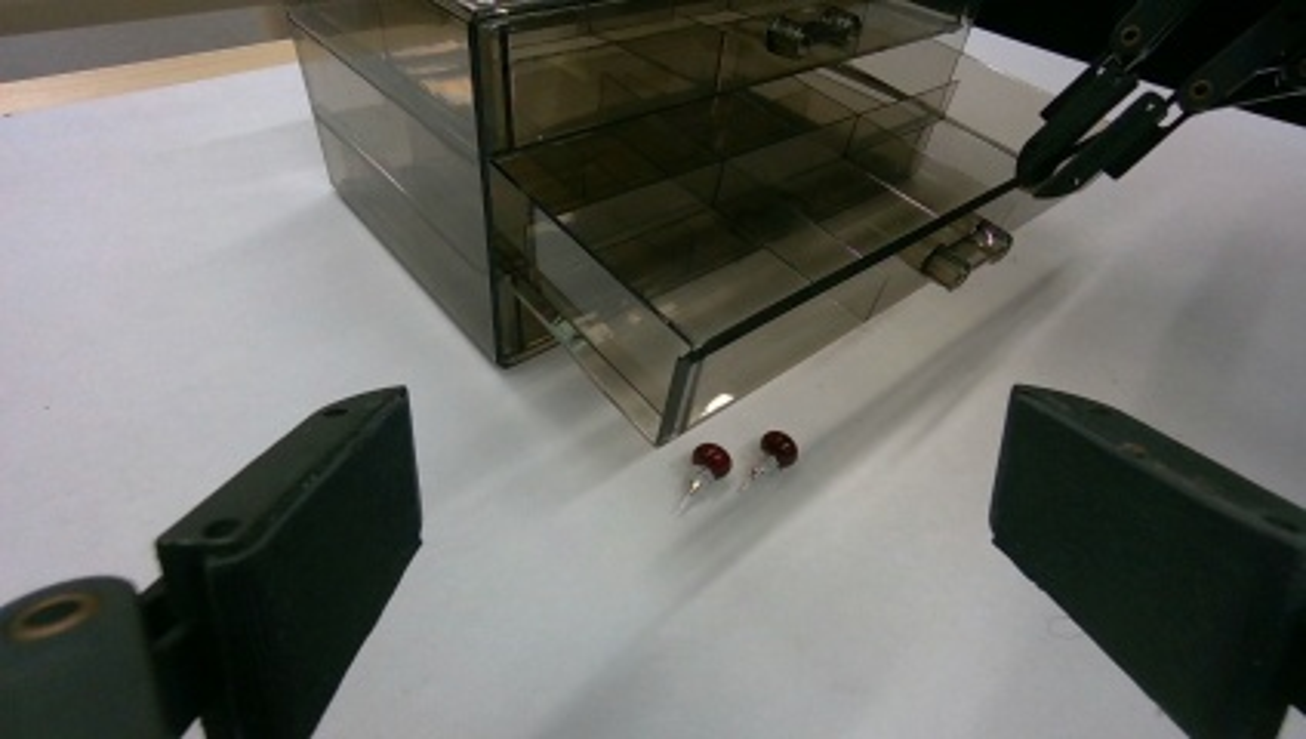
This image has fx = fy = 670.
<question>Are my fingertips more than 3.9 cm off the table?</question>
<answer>yes</answer>
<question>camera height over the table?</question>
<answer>15.0 cm</answer>
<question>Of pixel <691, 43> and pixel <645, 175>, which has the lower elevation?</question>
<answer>pixel <645, 175></answer>
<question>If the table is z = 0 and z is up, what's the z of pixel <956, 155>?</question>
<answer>2.9 cm</answer>
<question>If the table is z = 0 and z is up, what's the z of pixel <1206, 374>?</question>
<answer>0.0 cm</answer>
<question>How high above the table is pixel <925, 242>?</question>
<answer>5.3 cm</answer>
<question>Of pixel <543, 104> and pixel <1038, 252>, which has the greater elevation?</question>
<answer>pixel <543, 104></answer>
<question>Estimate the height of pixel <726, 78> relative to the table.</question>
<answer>7.5 cm</answer>
